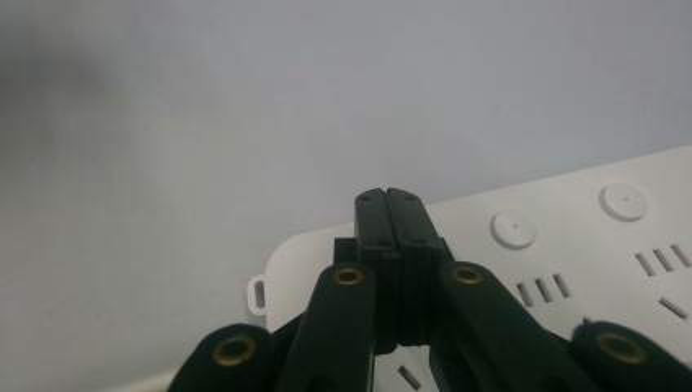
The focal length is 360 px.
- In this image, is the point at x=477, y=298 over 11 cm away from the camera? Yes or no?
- no
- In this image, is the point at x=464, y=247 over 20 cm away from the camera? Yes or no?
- no
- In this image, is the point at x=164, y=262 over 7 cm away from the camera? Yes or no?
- yes
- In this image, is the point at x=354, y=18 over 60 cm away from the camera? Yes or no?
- no
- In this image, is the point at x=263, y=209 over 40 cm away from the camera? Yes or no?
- no
